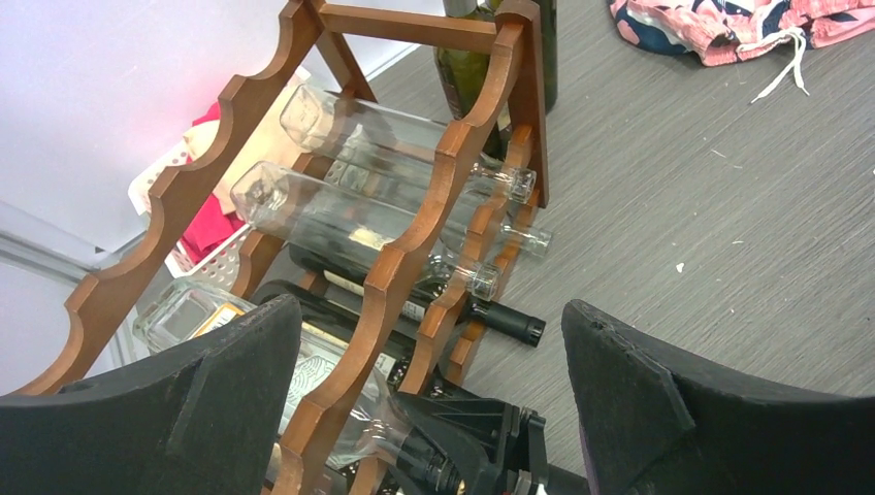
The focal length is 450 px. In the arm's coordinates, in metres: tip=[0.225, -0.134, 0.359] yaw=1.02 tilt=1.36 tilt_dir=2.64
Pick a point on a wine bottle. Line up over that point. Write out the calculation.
Wine bottle: pixel (499, 317)
Where the gripper would land: (518, 424)
Gap right in the image ~ -0.006 m
Gap up in the image ~ 0.098 m
Image right, in the arm's axes = (cos(yaw), sin(yaw)) = (cos(1.02), sin(1.02)) = (0.523, 0.852)
Image up, in the arm's axes = (-sin(yaw), cos(yaw)) = (-0.852, 0.523)
Move = gap right * image right + gap up * image up = -0.006 * (0.523, 0.852) + 0.098 * (-0.852, 0.523) = (-0.087, 0.046) m
Target = tip + move = (0.225, -0.134) + (-0.087, 0.046) = (0.138, -0.088) m
Distance to move = sqrt((-0.087)**2 + 0.046**2) = 0.098 m
Already lined up (within 0.02 m)? 0.098 >= 0.02, so no
